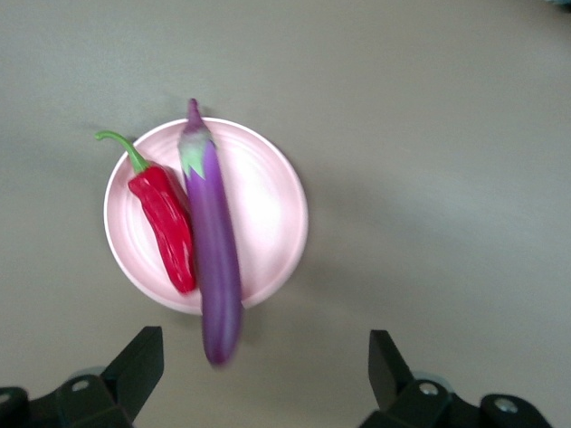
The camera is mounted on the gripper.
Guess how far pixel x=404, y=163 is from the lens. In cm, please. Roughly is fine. about 39 cm
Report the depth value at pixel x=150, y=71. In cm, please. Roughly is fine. about 35 cm
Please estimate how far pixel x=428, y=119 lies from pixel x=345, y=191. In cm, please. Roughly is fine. about 12 cm
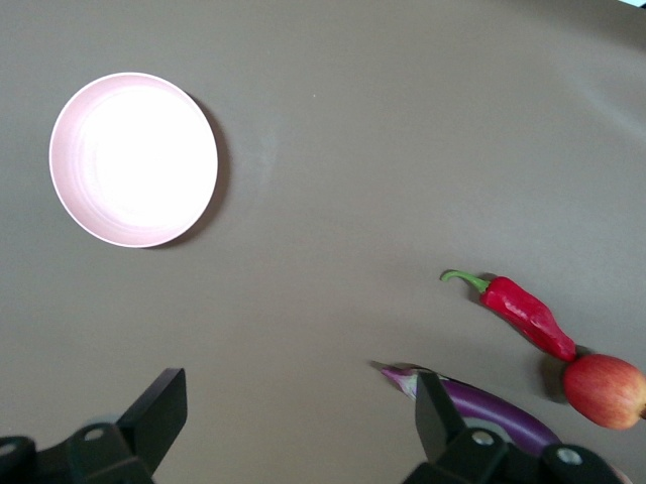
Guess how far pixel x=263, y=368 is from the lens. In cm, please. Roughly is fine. about 49 cm
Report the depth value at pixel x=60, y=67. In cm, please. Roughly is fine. about 46 cm
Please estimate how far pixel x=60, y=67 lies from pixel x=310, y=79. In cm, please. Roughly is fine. about 30 cm
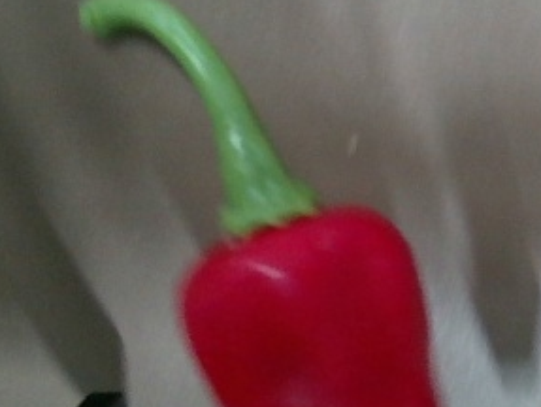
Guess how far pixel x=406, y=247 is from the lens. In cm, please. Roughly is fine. about 13 cm
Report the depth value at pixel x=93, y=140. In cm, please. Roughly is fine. about 14 cm
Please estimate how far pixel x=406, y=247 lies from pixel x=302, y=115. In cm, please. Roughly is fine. about 3 cm
